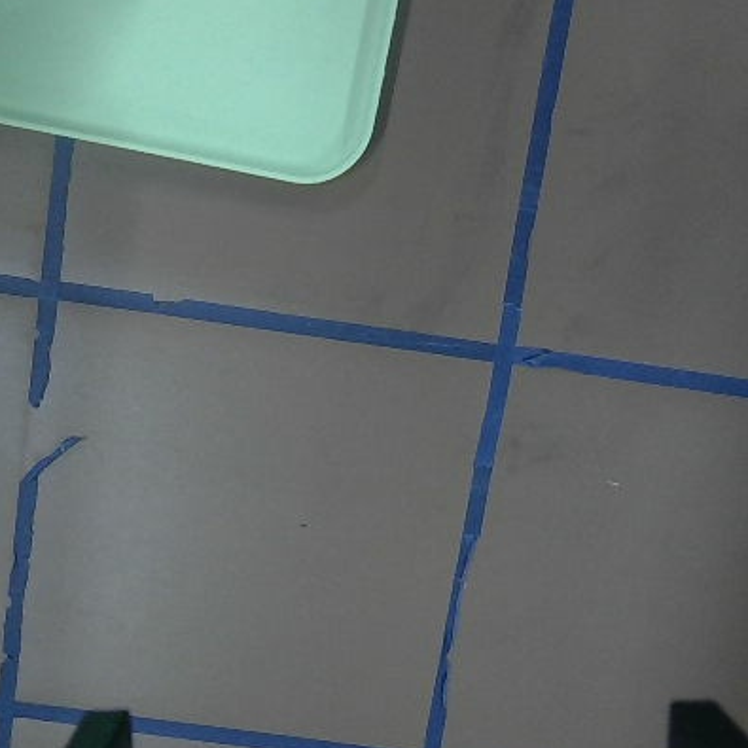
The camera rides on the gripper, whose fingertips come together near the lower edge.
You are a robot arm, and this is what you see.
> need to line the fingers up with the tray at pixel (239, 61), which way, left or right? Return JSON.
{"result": "left"}
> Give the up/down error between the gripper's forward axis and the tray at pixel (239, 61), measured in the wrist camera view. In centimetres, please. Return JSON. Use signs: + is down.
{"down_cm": -20.3}
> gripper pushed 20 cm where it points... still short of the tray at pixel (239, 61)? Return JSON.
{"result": true}
